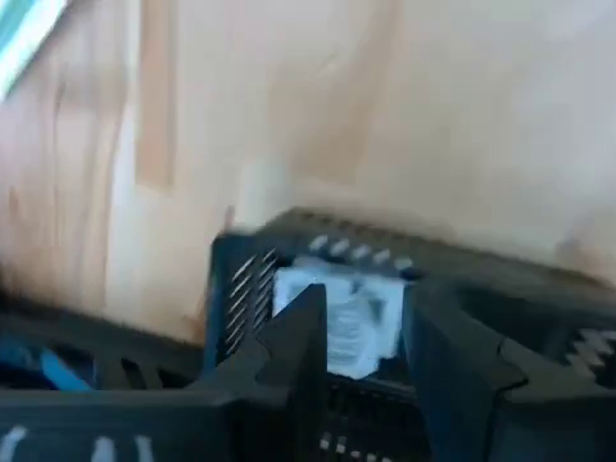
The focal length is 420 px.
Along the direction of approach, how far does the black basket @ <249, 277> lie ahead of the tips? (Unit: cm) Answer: Roughly 2.6 centimetres ahead of the tips.
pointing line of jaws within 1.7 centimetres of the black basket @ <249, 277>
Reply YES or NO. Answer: NO
